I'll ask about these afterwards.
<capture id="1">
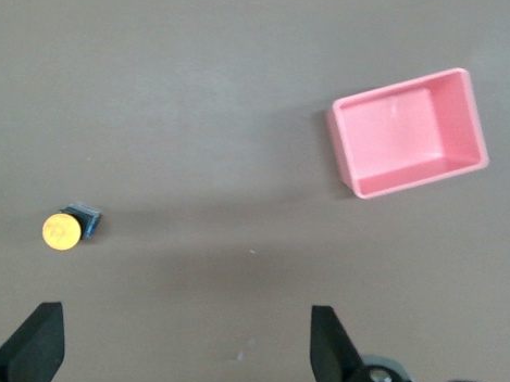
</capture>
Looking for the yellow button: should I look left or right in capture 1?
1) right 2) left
2) left
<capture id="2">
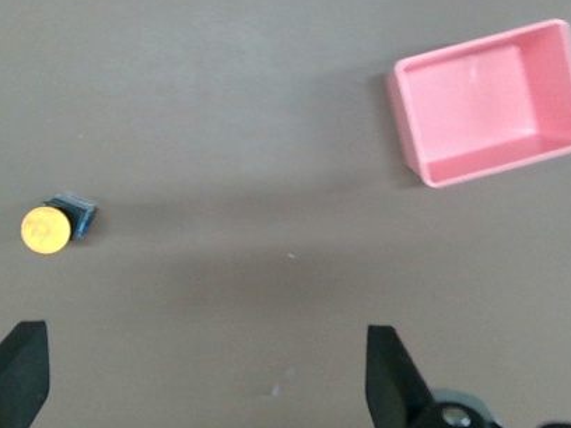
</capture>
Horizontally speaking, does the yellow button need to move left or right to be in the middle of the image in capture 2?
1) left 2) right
2) right
